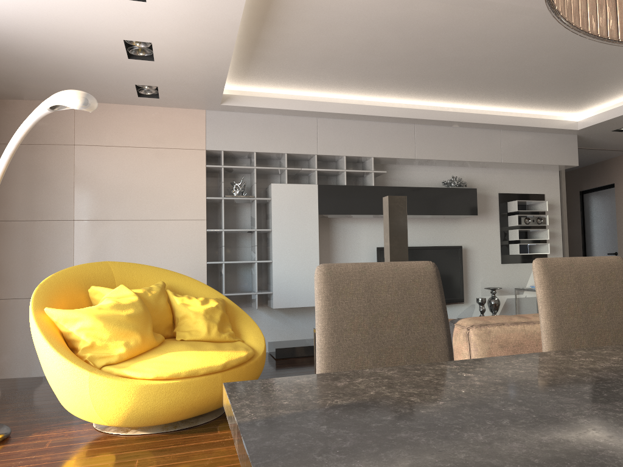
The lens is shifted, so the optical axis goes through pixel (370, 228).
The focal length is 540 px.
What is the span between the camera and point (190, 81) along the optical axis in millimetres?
4486

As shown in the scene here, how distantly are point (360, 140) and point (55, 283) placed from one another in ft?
11.2

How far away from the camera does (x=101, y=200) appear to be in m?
4.97

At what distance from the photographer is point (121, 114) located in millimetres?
5077

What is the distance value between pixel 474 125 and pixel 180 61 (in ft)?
11.3

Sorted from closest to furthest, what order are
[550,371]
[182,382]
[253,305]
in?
1. [550,371]
2. [182,382]
3. [253,305]

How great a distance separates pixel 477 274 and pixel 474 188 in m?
1.11

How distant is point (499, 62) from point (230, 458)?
12.5 ft

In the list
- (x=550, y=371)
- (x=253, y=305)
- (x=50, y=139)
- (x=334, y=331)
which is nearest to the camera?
(x=550, y=371)

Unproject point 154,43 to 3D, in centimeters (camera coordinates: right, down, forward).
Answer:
(-149, -128, 370)

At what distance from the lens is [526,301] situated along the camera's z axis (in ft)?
22.6

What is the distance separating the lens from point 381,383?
0.91 m

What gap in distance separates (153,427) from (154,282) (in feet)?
3.86

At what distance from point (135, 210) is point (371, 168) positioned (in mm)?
2442

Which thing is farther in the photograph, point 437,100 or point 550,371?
point 437,100

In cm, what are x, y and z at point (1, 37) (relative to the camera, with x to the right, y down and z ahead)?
(-244, -126, 355)

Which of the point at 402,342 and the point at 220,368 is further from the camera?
the point at 220,368

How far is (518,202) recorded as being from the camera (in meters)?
6.89

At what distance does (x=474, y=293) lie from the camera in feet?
21.8

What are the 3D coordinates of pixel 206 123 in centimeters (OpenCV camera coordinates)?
(-163, -104, 533)

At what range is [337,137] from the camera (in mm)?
5778

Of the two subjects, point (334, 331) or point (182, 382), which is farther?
point (182, 382)

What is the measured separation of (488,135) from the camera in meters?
6.41
